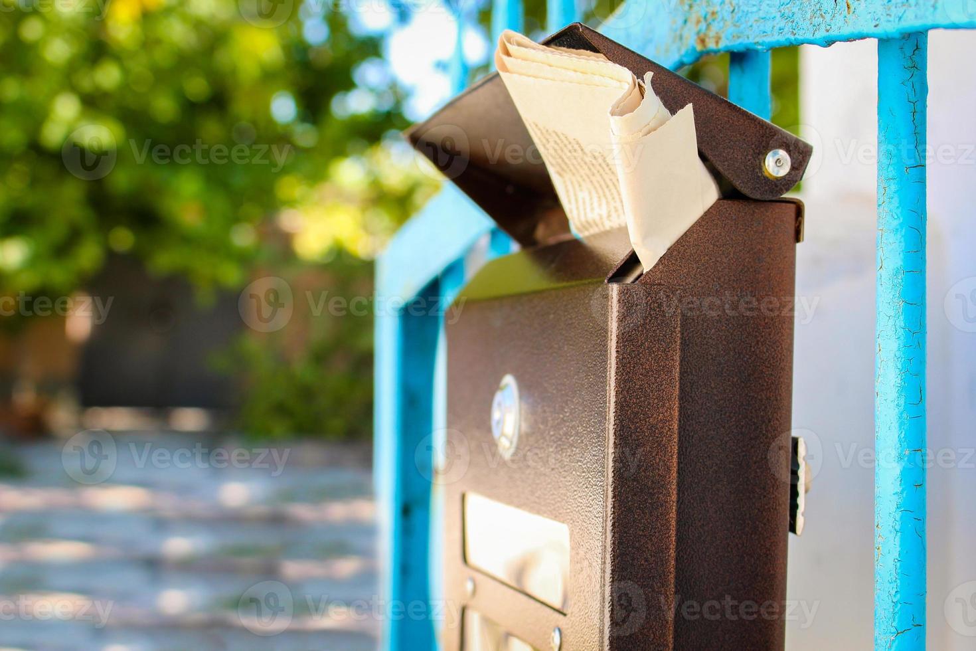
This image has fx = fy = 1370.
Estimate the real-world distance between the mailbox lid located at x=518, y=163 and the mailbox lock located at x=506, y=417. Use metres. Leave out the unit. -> 0.128
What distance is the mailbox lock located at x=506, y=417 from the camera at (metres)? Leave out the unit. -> 0.548
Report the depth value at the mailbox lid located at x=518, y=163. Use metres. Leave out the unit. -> 0.614
